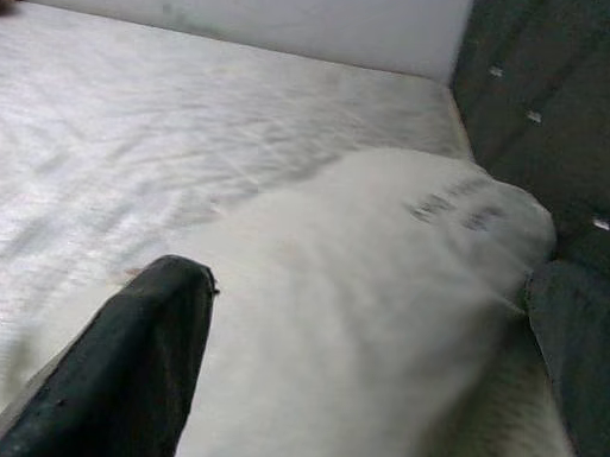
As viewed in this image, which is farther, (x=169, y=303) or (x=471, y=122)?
(x=471, y=122)

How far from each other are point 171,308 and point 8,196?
0.74m

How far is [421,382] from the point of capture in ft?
1.16

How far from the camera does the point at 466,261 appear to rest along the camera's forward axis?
452mm

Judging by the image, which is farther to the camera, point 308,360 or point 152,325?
point 308,360

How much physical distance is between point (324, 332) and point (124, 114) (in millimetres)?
765

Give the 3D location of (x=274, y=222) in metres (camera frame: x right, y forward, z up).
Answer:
(-0.028, 0.458, 0.005)

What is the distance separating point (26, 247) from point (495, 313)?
1.822ft

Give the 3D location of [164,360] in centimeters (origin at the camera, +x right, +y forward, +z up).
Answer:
(-2.1, 7.6, -2.0)

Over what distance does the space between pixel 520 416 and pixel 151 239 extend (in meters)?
0.50

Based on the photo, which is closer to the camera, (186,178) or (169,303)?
(169,303)

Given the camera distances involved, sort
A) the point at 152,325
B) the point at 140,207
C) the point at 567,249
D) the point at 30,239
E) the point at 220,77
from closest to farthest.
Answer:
the point at 152,325 → the point at 567,249 → the point at 30,239 → the point at 140,207 → the point at 220,77

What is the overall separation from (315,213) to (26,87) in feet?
2.69

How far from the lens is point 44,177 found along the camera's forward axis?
0.76 metres

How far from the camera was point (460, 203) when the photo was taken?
520 mm

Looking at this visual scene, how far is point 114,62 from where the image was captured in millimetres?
1190

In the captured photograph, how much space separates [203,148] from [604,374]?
2.854 ft

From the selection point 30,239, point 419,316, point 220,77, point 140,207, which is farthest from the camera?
point 220,77

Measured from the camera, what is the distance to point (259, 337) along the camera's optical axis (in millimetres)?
352

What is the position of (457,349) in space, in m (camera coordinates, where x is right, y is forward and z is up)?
(0.127, 0.394, -0.101)

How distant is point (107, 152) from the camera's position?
0.84 m

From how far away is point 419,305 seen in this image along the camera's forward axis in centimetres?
39.6

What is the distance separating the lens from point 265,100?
111.8 cm
